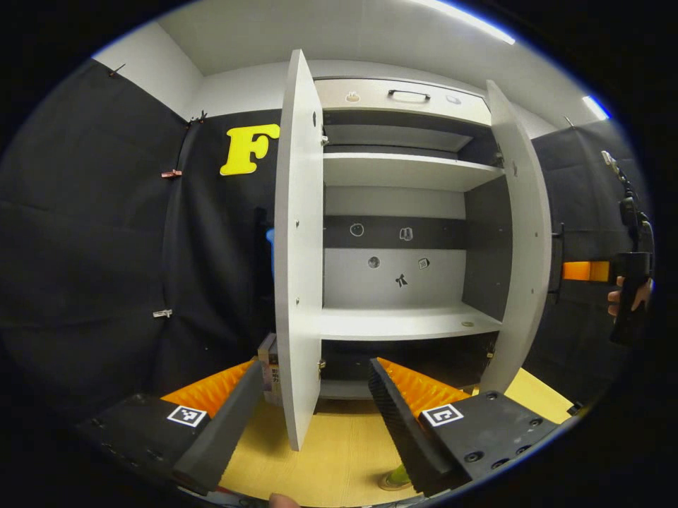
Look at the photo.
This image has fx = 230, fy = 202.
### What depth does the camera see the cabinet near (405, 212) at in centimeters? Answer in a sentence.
The camera sees the cabinet near (405, 212) at a depth of 75.2 cm.

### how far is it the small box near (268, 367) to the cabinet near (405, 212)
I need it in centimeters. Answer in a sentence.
The vector from the small box near (268, 367) to the cabinet near (405, 212) has a length of 72.2 cm.

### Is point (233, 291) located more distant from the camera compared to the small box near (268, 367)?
yes

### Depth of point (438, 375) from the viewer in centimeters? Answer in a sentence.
In camera coordinates, point (438, 375) has a depth of 54.8 cm.

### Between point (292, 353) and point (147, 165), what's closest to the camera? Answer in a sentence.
Comparing point (292, 353) with point (147, 165), the nearer to the camera is point (292, 353).

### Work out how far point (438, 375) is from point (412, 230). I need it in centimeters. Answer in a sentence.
The 3D distance between point (438, 375) and point (412, 230) comes to 54.9 cm.

